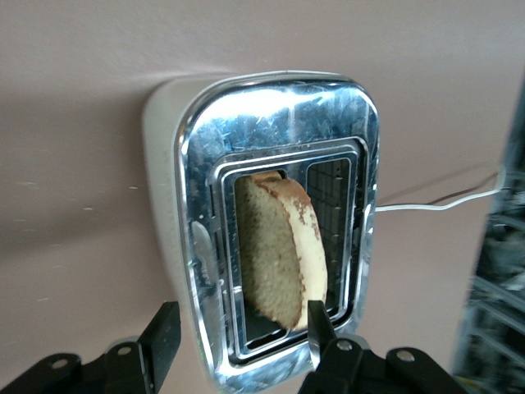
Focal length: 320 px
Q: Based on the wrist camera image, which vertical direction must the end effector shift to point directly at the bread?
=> Up.
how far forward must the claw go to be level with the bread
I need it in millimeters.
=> 35 mm.
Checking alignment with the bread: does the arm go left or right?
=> Right.
